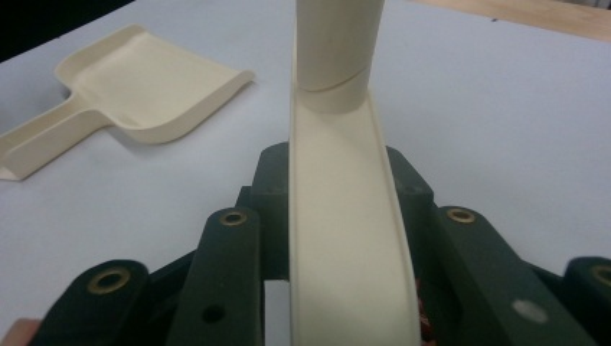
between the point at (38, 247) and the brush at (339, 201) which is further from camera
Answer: the point at (38, 247)
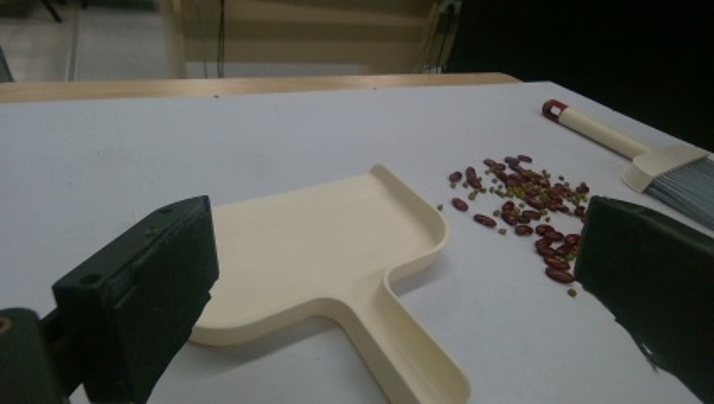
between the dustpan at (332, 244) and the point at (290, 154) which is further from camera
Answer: the point at (290, 154)
